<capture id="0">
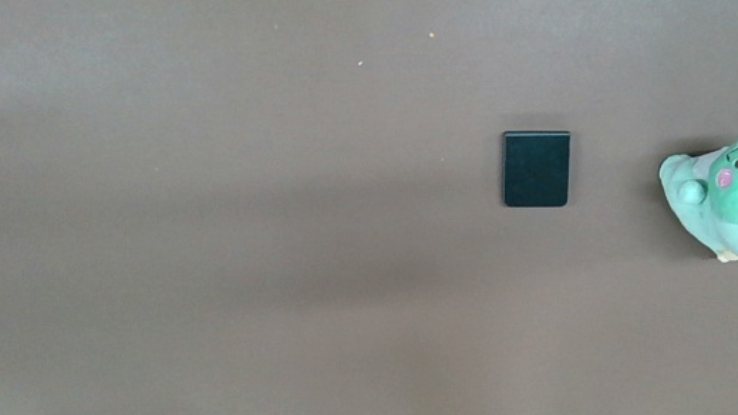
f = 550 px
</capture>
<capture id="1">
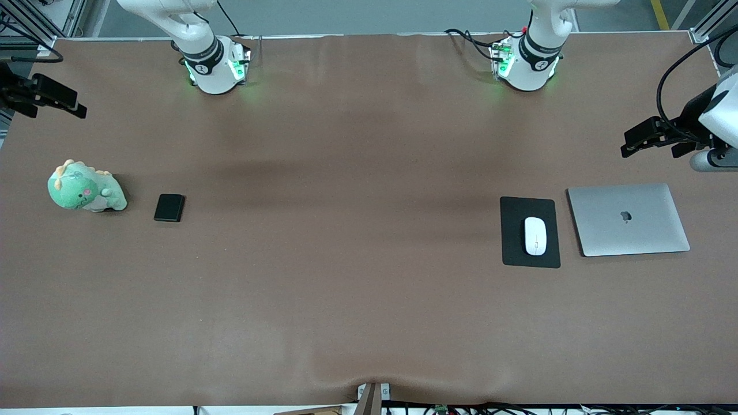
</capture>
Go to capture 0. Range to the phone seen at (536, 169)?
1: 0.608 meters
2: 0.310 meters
1
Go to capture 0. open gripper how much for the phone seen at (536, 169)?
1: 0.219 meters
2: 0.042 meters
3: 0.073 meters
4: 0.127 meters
3
